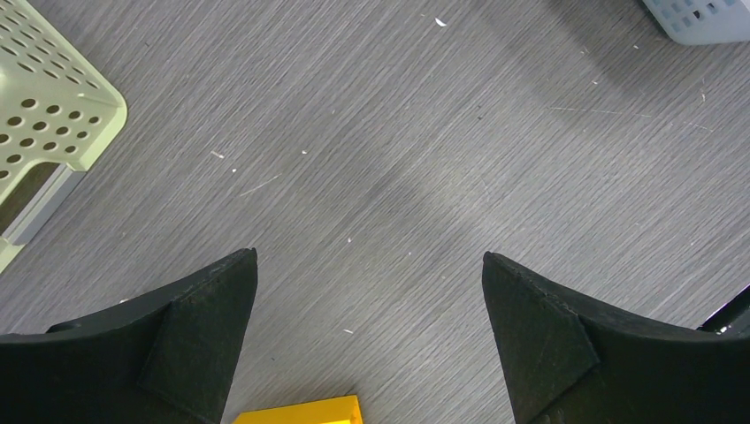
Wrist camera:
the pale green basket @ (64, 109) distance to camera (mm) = 253
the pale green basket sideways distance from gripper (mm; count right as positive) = -206
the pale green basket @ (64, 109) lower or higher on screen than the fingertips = higher
